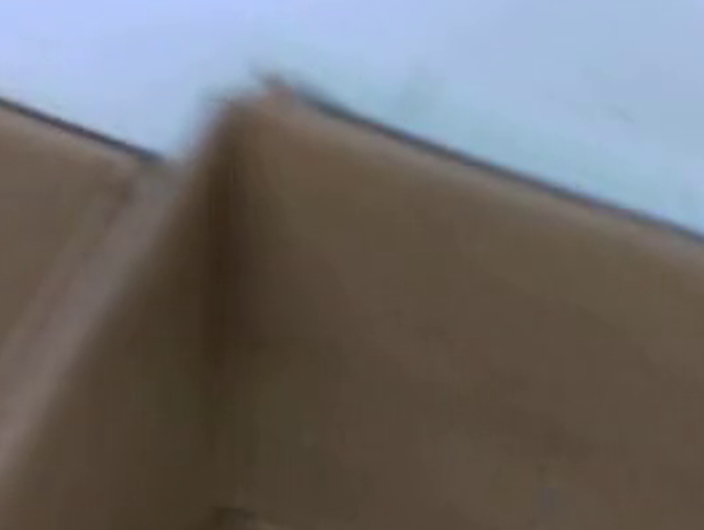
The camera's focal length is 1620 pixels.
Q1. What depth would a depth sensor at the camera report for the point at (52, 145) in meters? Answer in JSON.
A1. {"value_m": 0.397}

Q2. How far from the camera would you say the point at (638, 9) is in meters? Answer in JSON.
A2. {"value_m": 0.323}

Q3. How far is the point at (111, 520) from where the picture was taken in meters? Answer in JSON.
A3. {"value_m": 0.363}

